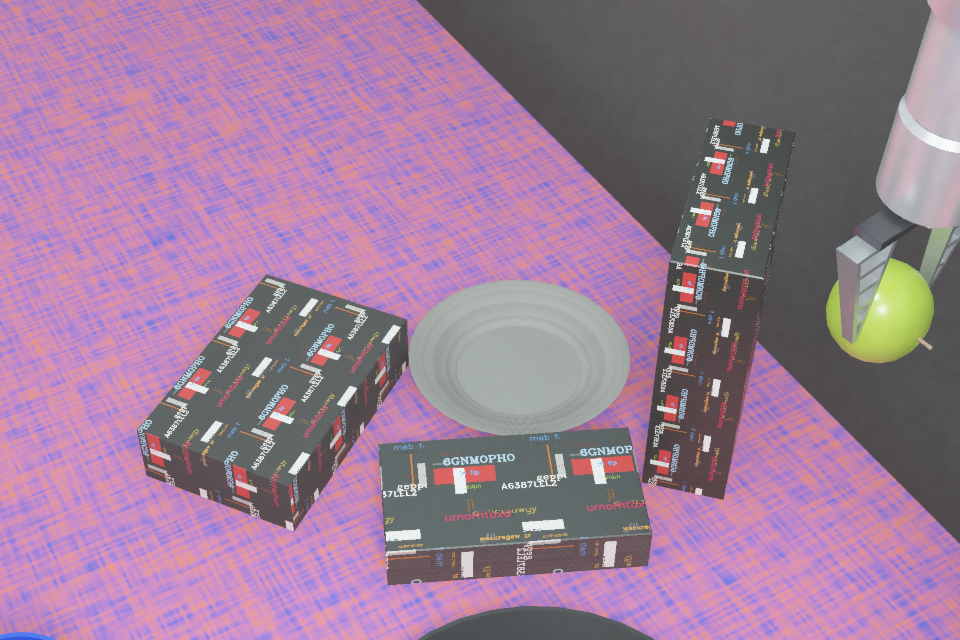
### How far apart are the spot at pixel (851, 328) and the spot at pixel (519, 211) in real space, point to point? In millimetres, please. Digits only.
465

### In this picture, how far from the camera is the box located at (275, 401)? In millimetres, please. Digits only.
1090

### In this picture, how far from the camera is the spot at pixel (260, 479)? In millimetres, please. Digits only.
1044

### Give me the direct distance from the box located at (275, 401) to the plate located at (519, 357). In millimetres, please. Digits only.
203

### Please compute the straight-line distance between the spot at pixel (203, 106) and the spot at pixel (788, 222). In millimetres, please. Digits only.
542

### Depth estimate for the spot at pixel (851, 328), please. In millimetres, please. Digits only.
906

### In this photo, does the plate located at (519, 357) lie less than 500 mm from the point the shot was taken from?
no

### Work out how far the spot at pixel (203, 106) is from the camera's viewpoint. In millimetres, please. Digits only.
1427

